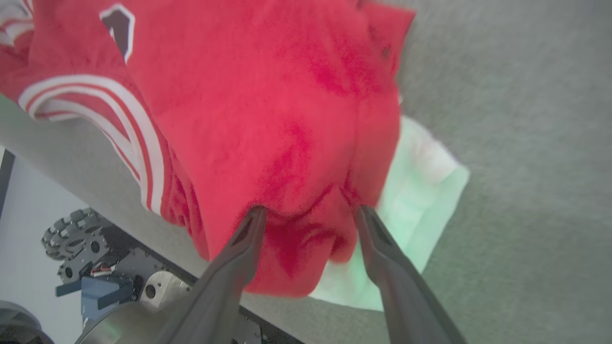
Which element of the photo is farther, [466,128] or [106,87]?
[106,87]

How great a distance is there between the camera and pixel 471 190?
109 millimetres

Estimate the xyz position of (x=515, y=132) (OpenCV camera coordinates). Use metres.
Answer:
(0.093, -0.018, 0.102)

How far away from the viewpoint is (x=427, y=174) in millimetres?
115

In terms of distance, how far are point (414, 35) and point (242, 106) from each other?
0.306ft

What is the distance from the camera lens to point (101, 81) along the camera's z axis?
0.16 metres

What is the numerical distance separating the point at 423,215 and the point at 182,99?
15.0 centimetres

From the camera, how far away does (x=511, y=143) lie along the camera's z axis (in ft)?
0.34

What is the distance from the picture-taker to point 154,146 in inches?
5.96

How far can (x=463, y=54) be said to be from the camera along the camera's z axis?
0.10m

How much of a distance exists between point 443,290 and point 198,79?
0.18 meters

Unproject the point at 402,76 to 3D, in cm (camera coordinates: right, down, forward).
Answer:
(4.7, -4.6, 11.3)

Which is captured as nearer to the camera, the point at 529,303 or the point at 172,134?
the point at 529,303

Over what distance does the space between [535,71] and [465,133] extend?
0.125 feet

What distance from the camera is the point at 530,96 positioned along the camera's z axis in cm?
10.0

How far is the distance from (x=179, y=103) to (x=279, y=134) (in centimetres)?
7.1

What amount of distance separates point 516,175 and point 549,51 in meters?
0.06

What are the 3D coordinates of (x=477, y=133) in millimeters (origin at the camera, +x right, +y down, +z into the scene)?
(79, -18, 106)

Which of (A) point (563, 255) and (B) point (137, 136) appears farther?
(B) point (137, 136)

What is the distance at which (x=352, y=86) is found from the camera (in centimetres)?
11.5

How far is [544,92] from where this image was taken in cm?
9.8
